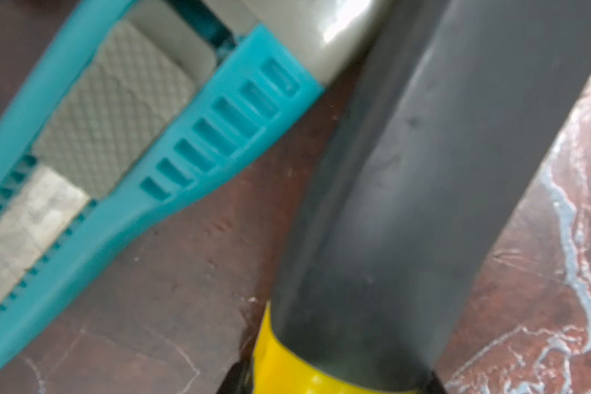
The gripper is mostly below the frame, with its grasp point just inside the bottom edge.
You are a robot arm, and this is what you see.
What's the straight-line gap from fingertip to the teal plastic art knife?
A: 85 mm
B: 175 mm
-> A: 85 mm
